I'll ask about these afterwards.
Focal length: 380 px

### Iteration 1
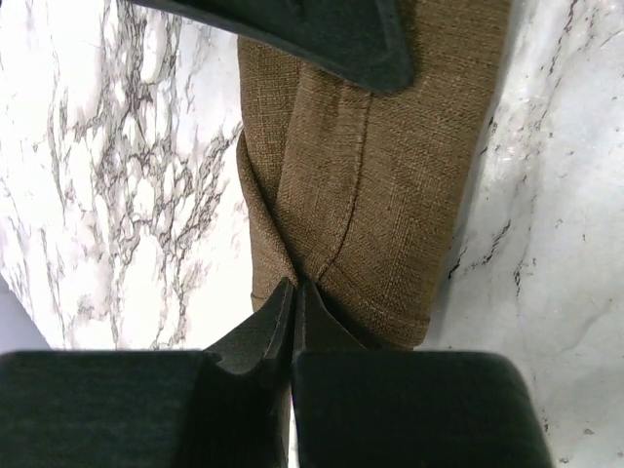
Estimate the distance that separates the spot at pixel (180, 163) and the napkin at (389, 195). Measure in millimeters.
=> Approximately 146 mm

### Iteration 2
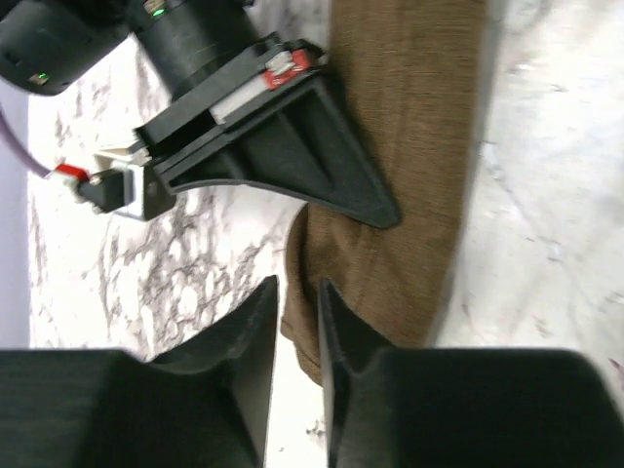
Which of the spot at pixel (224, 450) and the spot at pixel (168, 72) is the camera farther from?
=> The spot at pixel (168, 72)
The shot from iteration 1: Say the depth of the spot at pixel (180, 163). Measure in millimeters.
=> Approximately 225 mm
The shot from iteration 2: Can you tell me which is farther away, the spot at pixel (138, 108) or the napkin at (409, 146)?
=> The spot at pixel (138, 108)
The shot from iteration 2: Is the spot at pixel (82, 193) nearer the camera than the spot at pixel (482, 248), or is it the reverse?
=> The spot at pixel (482, 248)
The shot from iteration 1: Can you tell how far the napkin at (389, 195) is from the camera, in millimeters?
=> Approximately 126 mm
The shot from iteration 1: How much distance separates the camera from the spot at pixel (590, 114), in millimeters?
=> Approximately 105 mm
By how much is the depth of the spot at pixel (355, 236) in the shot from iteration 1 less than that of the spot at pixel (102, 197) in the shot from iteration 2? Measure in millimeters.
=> 82 mm
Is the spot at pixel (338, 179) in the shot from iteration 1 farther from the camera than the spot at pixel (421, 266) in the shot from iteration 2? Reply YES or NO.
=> NO
